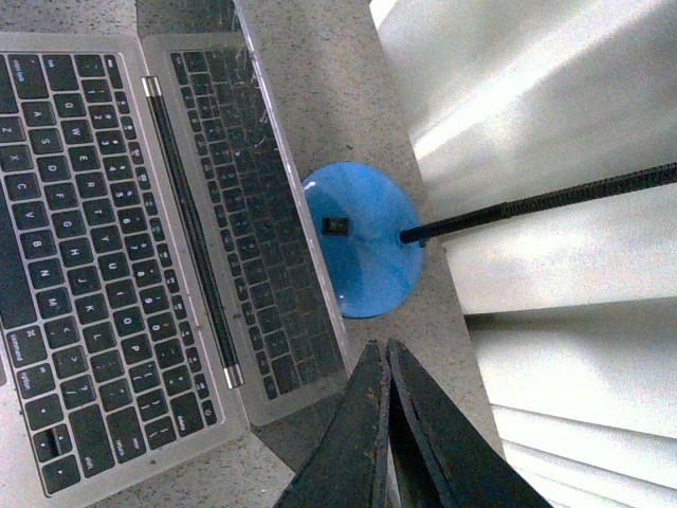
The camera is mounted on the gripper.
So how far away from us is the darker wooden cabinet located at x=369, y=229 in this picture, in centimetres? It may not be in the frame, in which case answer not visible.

not visible

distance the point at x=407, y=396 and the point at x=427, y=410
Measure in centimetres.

~0.6 cm.

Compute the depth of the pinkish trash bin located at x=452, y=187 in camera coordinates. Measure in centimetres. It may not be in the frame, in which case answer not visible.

not visible

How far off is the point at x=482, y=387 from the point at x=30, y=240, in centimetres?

~40.2 cm.

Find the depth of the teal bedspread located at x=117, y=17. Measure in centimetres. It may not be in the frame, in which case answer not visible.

not visible

